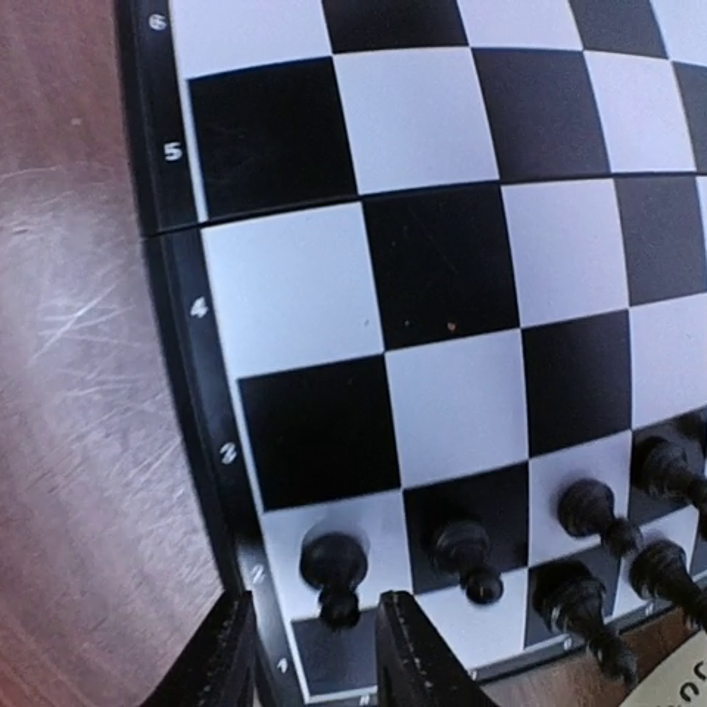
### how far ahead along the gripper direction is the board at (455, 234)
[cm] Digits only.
3.9

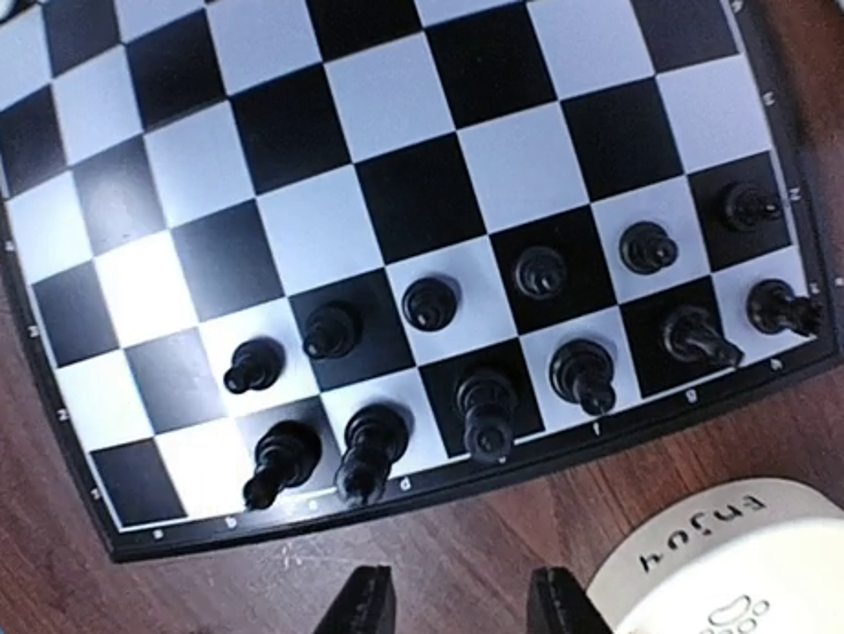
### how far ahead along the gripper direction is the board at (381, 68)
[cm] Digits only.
12.2

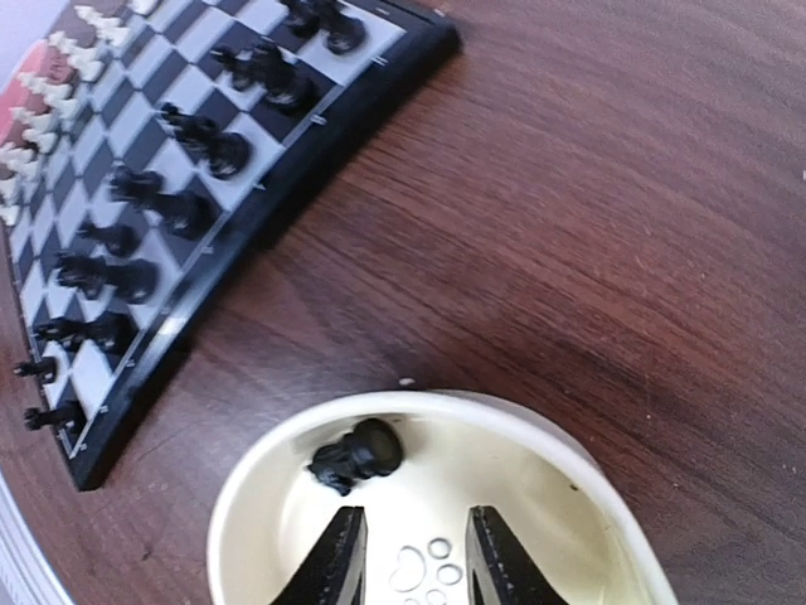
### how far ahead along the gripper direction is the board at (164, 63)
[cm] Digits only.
16.0

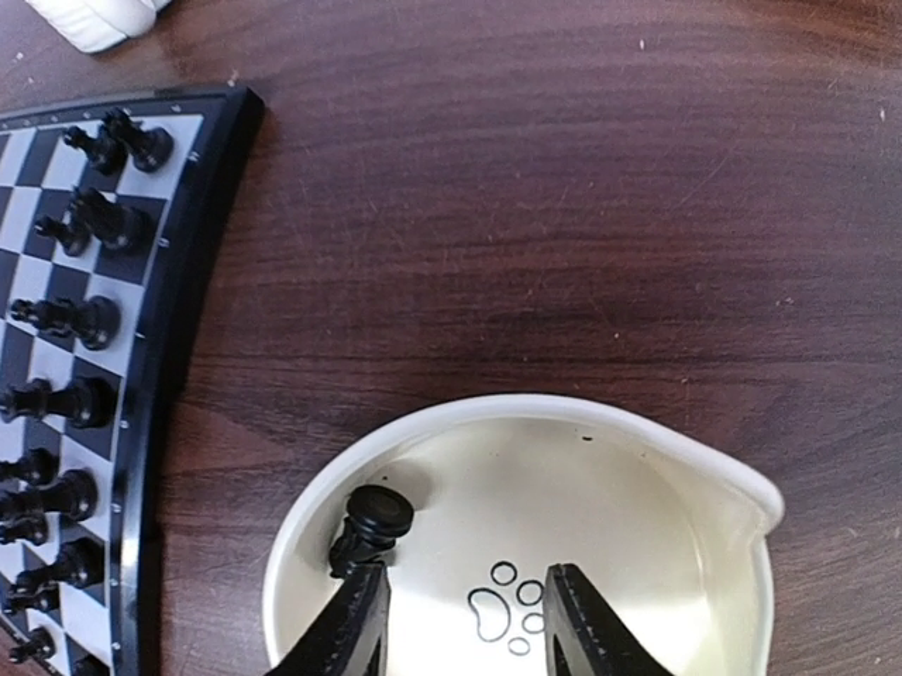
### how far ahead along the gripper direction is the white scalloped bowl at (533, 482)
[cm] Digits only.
3.3

